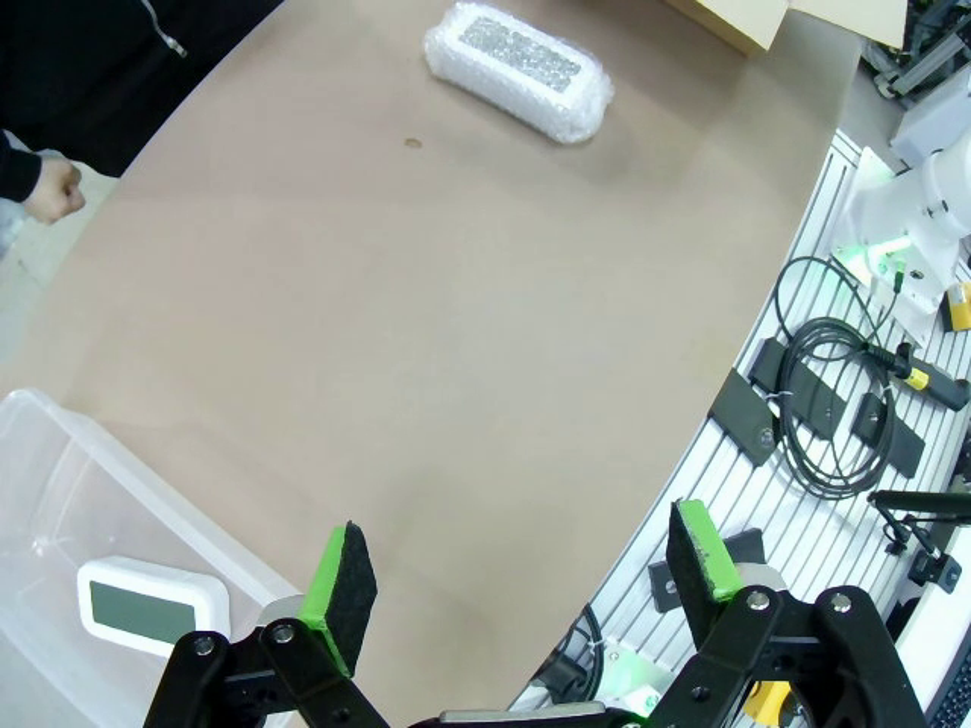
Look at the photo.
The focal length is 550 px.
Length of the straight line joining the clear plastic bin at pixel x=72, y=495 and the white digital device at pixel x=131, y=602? 13.4 cm
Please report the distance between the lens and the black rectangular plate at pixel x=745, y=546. 58.6 cm
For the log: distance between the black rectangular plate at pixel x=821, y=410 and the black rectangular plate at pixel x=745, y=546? 20.4 cm
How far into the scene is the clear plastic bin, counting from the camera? 40.9 cm
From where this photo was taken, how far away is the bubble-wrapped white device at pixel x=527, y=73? 43.4 cm
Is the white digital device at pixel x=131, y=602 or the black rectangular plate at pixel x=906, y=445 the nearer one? the white digital device
